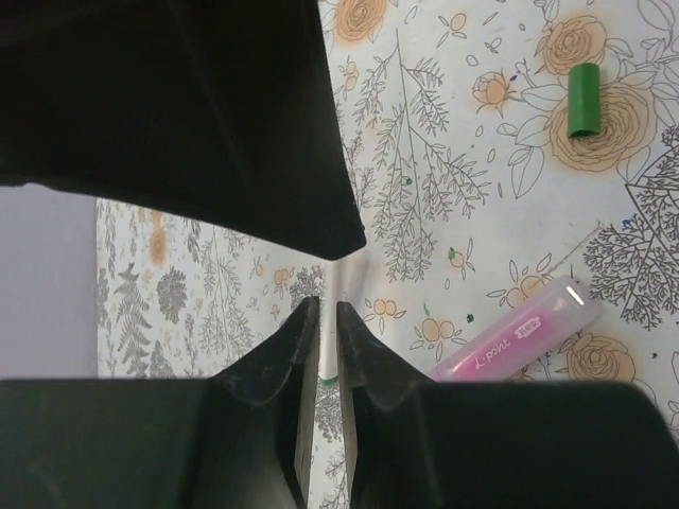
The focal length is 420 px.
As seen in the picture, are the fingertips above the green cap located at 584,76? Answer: Nope
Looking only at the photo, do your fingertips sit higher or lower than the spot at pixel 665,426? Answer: Higher
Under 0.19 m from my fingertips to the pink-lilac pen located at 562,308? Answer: Yep
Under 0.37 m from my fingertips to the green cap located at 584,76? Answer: Yep
